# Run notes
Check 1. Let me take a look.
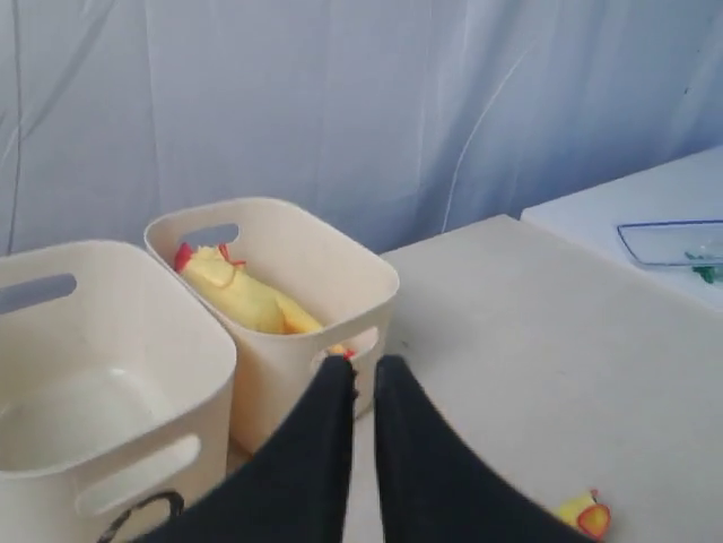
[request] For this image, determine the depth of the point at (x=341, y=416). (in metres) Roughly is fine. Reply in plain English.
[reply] Estimated at 0.09 meters.
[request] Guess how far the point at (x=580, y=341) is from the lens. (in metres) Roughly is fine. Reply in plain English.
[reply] The point at (x=580, y=341) sits about 0.73 meters away.
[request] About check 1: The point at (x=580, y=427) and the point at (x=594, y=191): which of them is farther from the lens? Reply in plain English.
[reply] That's the point at (x=594, y=191).
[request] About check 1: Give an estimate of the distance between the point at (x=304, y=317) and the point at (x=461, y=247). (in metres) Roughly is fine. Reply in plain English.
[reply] It's about 0.43 meters.
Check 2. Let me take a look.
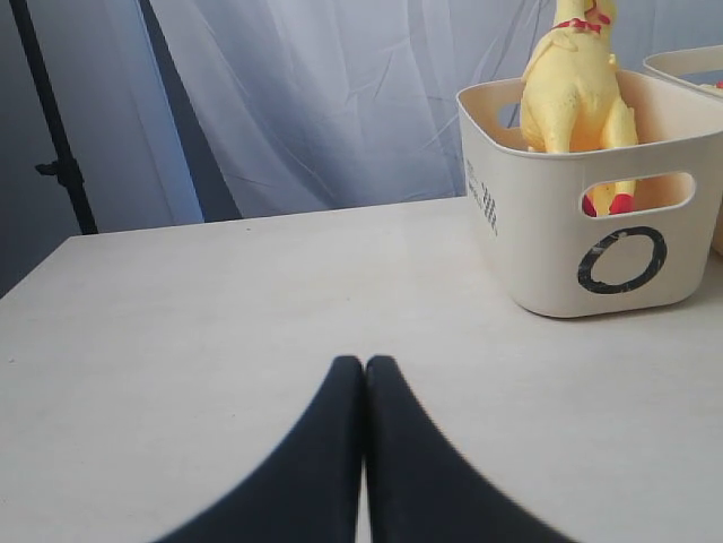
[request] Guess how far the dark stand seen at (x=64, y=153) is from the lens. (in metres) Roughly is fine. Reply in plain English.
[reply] About 0.80 meters.
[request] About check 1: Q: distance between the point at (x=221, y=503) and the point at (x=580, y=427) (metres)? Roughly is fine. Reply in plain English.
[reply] That's roughly 0.60 meters.
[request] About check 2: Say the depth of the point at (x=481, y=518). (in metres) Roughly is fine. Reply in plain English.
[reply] Looks like 0.06 meters.
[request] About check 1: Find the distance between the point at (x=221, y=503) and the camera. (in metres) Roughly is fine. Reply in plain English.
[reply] Roughly 0.07 meters.
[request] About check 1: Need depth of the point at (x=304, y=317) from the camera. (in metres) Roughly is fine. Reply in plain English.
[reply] 0.56 meters or so.
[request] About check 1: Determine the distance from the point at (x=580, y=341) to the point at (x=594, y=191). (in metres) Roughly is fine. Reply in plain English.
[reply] That's roughly 0.57 meters.
